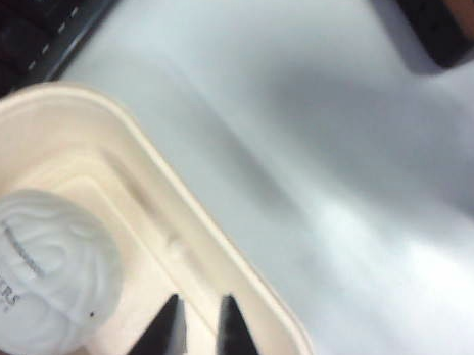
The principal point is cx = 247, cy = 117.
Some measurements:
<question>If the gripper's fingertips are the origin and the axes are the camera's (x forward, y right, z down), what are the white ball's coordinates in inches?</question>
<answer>(3.2, -2.8, 1.0)</answer>
